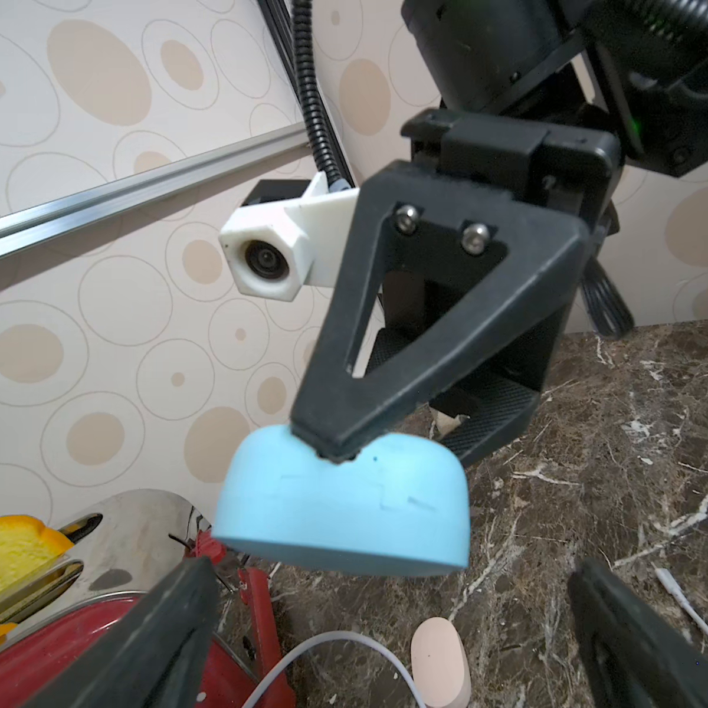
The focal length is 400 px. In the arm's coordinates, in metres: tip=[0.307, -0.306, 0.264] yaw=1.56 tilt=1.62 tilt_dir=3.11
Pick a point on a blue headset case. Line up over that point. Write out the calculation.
Blue headset case: at (343, 516)
Going straight down, the gripper lands at: (391, 577)
Error right in the picture ≈ 0.001 m
Error up in the picture ≈ -0.006 m (measured parallel to the ground, though from here the point appears above the landing spot)
Picture right, in the arm's axes = (cos(yaw), sin(yaw)) = (cos(1.56), sin(1.56)) = (0.011, 1.000)
Picture up, in the arm's axes = (-sin(yaw), cos(yaw)) = (-1.000, 0.011)
Move = error right × picture right + error up × picture up = 0.001 × (0.011, 1.000) + (-0.006) × (-1.000, 0.011) = (0.006, 0.001) m
Target = tip + move = (0.307, -0.306) + (0.006, 0.001) = (0.313, -0.305) m
Length of the move = √(0.006² + 0.001²) = 0.006 m
Lined up to begin with (within 0.02 m)? 0.006 < 0.02, so yes
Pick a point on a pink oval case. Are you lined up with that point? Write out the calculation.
Pink oval case: at (439, 661)
Going straight down, the gripper lands at: (391, 577)
Error right in the picture ≈ -0.059 m (measured parallel to the ground, though from here the point appears right of the landing spot)
Error up in the picture ≈ 0.118 m (measured parallel to the ground, though from here the point appears below the landing spot)
Picture right, in the arm's axes = (cos(yaw), sin(yaw)) = (cos(1.56), sin(1.56)) = (0.011, 1.000)
Picture up, in the arm's axes = (-sin(yaw), cos(yaw)) = (-1.000, 0.011)
Move = error right × picture right + error up × picture up = -0.059 × (0.011, 1.000) + 0.118 × (-1.000, 0.011) = (-0.119, -0.058) m
Target = tip + move = (0.307, -0.306) + (-0.119, -0.058) = (0.188, -0.364) m
Length of the move = √((-0.119)² + (-0.058)²) = 0.132 m
Lined up (within 0.02 m)? 0.132 ≥ 0.02, so no
